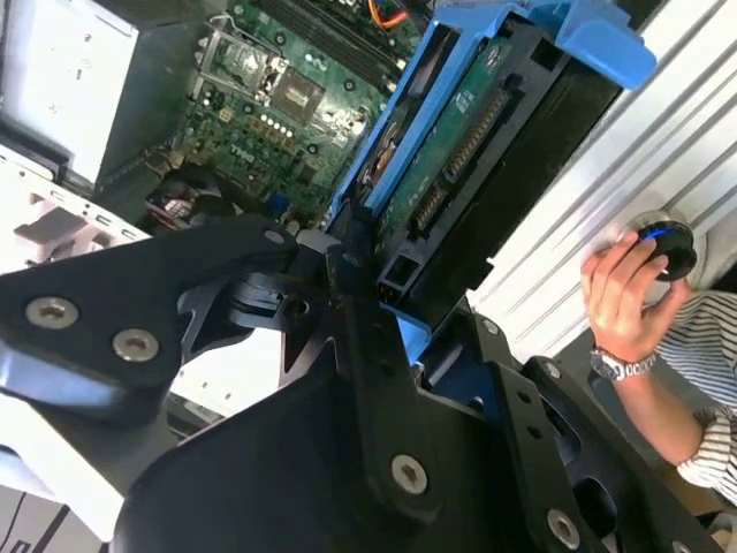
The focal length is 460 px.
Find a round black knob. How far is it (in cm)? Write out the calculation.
Location: (668, 244)
Edge pixels: (659, 221), (680, 278)
Size in the image = √((680 − 659)² + (278 − 221)²) = 61 px
Physical size ≈ 6.3 cm
Distance from the camera = focal length × physical size ÷ size in the image = 460 × 6.3 ÷ 61 = 47.5 cm
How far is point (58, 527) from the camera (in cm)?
113.7
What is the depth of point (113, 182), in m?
0.388
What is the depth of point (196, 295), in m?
0.094
